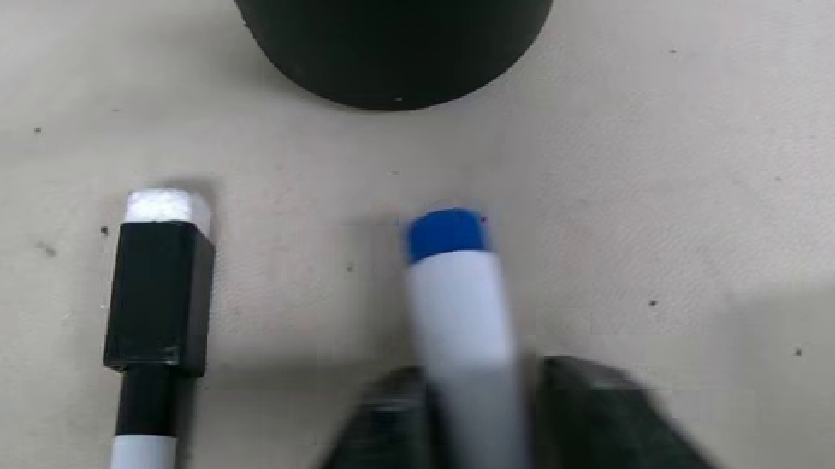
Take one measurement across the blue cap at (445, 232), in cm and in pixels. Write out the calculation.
Real size ~ 1.3 cm
Opposite edges: (407, 240), (483, 226)
Size in pixels = sqrt((483 - 407)**2 + (240 - 226)**2) = 77 px
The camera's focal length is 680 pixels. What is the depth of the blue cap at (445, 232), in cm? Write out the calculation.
Distance = focal length * real size / size in pixels = 680 * 1.3 / 77 = 11.5 cm
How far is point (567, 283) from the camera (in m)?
0.118
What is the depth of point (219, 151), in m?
0.126
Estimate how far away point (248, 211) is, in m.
0.123
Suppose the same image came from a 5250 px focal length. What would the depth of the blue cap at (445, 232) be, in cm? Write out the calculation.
Distance = focal length * real size / size in pixels = 5250 * 1.3 / 77 = 88.6 cm
